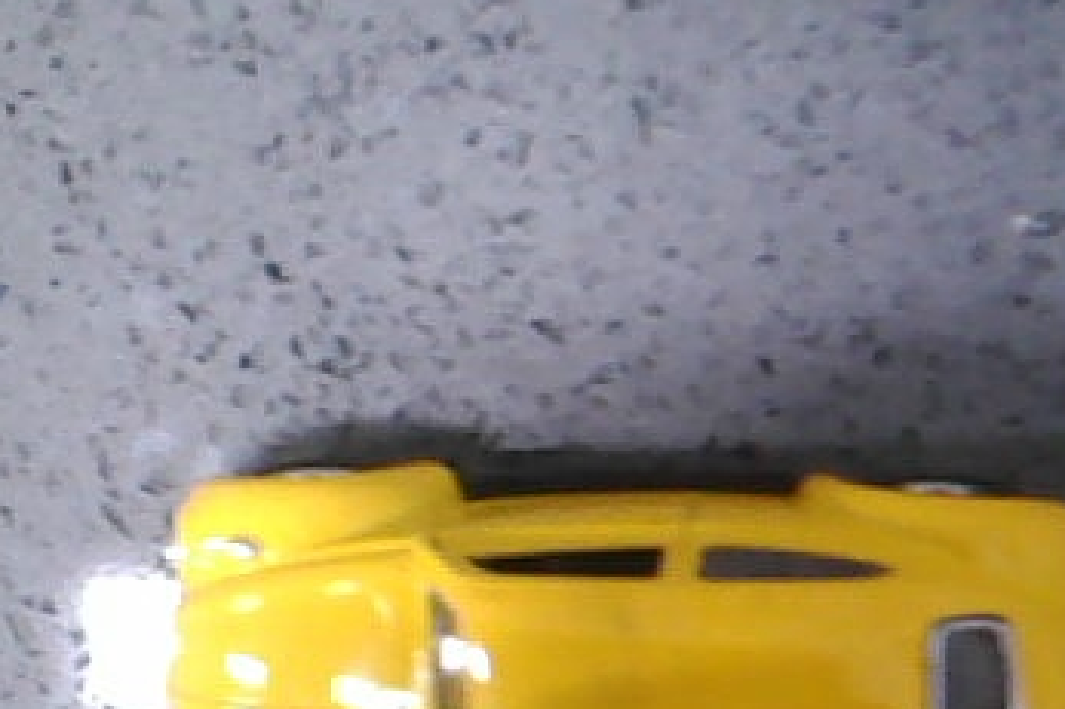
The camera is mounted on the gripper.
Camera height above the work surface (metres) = 0.172
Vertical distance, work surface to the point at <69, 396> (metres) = 0.000
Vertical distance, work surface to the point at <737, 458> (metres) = 0.000
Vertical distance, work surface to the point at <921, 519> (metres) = 0.018
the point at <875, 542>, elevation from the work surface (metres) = 0.023
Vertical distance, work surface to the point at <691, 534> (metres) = 0.023
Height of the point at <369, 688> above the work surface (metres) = 0.028
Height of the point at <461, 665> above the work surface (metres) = 0.031
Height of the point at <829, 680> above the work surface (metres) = 0.033
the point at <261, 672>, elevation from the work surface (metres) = 0.023
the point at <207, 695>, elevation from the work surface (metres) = 0.021
